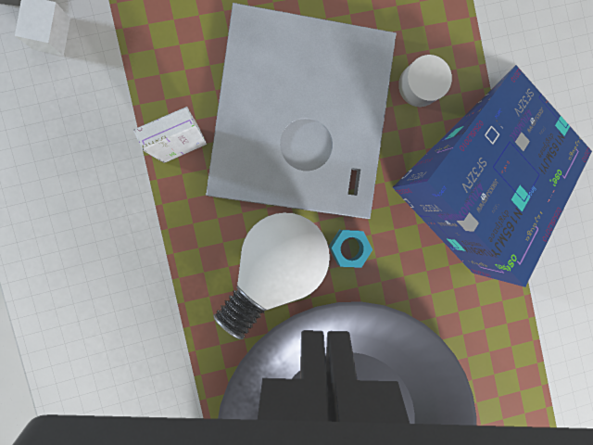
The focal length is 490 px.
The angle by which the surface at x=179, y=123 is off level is 0°.
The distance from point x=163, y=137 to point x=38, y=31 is 12 centimetres.
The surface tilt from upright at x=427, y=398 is 66°.
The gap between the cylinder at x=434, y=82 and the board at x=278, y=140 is 1 centimetre.
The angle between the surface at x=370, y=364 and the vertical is 90°.
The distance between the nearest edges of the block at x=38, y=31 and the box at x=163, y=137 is 9 centimetres.
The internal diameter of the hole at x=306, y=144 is 4 centimetres.
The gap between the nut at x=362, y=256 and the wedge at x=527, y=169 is 4 centimetres.
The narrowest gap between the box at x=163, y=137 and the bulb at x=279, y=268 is 7 centimetres.
